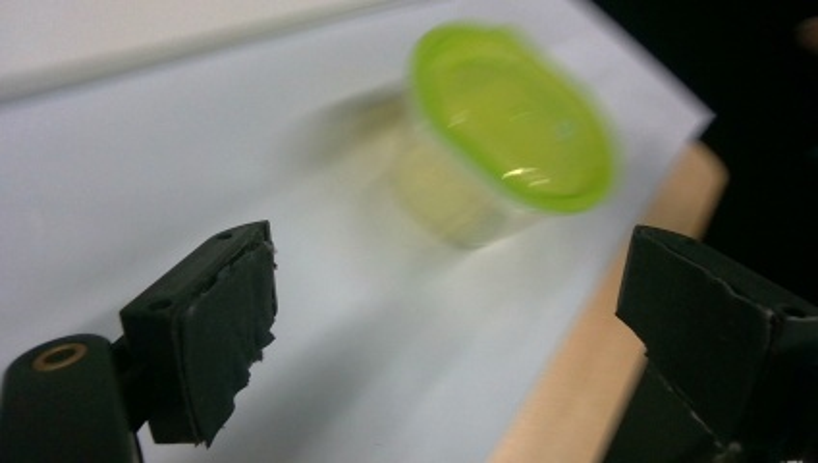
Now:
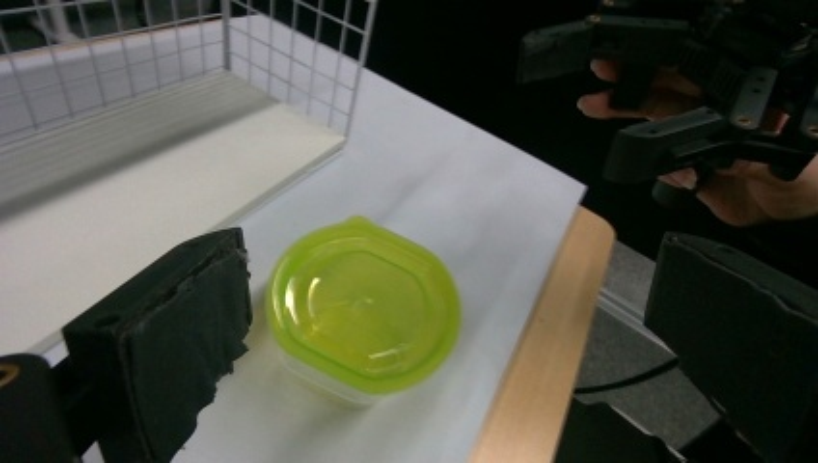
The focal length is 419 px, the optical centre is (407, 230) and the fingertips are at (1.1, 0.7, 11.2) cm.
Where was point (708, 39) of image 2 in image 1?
out of view
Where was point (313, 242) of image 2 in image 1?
[465, 35]
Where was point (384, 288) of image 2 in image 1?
[533, 115]
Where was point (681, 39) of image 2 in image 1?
out of view
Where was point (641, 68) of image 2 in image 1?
out of view
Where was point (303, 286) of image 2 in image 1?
[452, 76]
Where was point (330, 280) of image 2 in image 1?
[479, 84]
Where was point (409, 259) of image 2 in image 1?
[562, 99]
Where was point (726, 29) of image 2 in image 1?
out of view
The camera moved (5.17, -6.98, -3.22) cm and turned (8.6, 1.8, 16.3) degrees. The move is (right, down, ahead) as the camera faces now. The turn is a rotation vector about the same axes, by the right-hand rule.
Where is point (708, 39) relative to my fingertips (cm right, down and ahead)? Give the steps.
Same point in image 1: out of view, so can't triangulate
Depth by eye ≈ 19.5 cm
Right of the camera ≈ 14.2 cm
Down from the camera ≈ -9.0 cm
Offset = (right, down, depth) − fingertips = (14.2, -9.0, 19.5) − (1.1, 0.7, 11.2) = (13.1, -9.7, 8.3) cm
Would the fingertips close on that exact spot? no
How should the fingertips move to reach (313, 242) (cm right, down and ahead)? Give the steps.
Same point in image 1: (465, 35)
Lens distortion: small
Corrected for the turn = (465, 35) rotated by (-8.6, -1.8, -16.3) degrees = (404, 101)
Shift in y = 101 − 242 = -141 px
Pixels from centre = 101 − 230 = -129 px
Depth = (focal length × move down − pixels from centre × move ahead) / shift = (419 × (-6.98) − (-129) × (-3.22)) / (-141) = (-2924.62 − 415.38) / (-141) = -3340 / (-141) = 23.7 cm
Right of the camera = (x − centre x) × depth / focal length = (313 − 407) × 23.7 / 419 = -5.3 cm
Down from the camera = (y − centre y) × depth / focal length = (242 − 230) × 23.7 / 419 = 0.7 cm
Offset = (right, down, depth) − fingertips = (-5.3, 0.7, 23.7) − (1.1, 0.7, 11.2) = (-6.4, 0.0, 12.5) cm
Would the fingertips close on that exact spot? no
